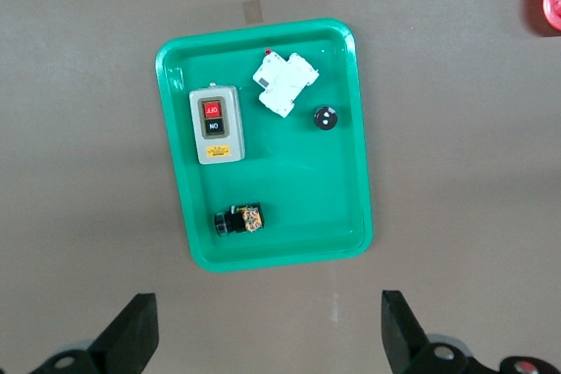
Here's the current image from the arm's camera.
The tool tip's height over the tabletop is 39.0 cm.
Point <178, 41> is 2.4 cm above the tabletop.
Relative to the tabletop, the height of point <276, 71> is 3.6 cm.
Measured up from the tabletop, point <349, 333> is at 0.0 cm.
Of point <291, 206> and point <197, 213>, point <291, 206> is lower.
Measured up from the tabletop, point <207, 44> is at 2.3 cm.
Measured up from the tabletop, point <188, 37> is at 2.2 cm.
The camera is 53.9 cm above the tabletop.
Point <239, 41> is 2.1 cm above the tabletop.
